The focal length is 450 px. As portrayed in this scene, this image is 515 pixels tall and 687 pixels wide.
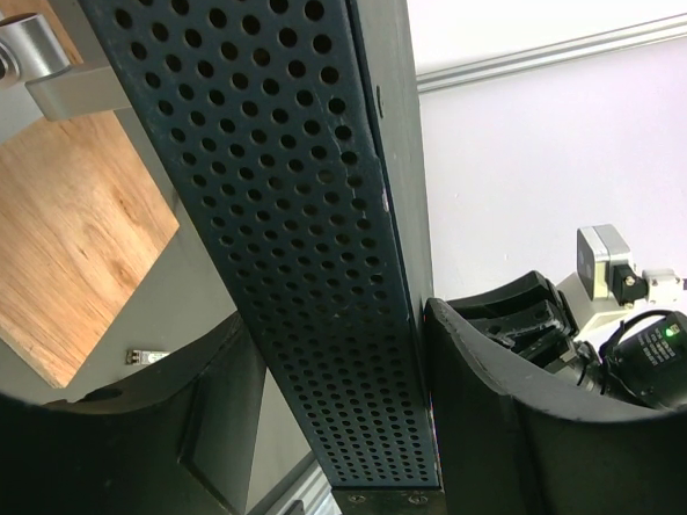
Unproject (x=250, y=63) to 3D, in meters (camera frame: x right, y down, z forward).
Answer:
(-0.015, -0.031, 0.072)

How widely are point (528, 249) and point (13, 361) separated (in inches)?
31.80

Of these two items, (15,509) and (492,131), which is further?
(492,131)

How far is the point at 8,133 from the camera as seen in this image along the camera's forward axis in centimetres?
33.2

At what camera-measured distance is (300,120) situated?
0.255 feet

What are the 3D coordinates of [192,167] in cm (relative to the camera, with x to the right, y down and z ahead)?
(-2.9, -1.7, 8.6)

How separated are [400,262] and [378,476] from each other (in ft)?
0.337

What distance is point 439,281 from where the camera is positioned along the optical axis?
909 millimetres

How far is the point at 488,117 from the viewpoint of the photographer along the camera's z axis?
891 mm

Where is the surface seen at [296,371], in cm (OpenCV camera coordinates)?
(-1.3, 3.2, 12.7)

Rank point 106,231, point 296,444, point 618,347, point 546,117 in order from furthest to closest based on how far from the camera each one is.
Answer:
point 546,117, point 296,444, point 106,231, point 618,347

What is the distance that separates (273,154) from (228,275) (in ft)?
0.114

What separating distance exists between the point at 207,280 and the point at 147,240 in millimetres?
128

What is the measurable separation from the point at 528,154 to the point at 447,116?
6.95 inches

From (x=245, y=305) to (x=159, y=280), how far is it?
42.2 centimetres

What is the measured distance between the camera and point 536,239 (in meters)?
0.861

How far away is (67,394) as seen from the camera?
368 millimetres

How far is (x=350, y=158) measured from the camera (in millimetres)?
82

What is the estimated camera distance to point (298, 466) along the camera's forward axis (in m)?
0.780

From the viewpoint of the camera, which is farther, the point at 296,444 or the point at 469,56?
the point at 469,56

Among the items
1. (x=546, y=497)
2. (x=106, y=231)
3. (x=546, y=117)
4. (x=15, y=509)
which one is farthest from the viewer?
(x=546, y=117)

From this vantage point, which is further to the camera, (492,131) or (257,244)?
(492,131)

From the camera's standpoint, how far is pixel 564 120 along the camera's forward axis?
85.2 cm
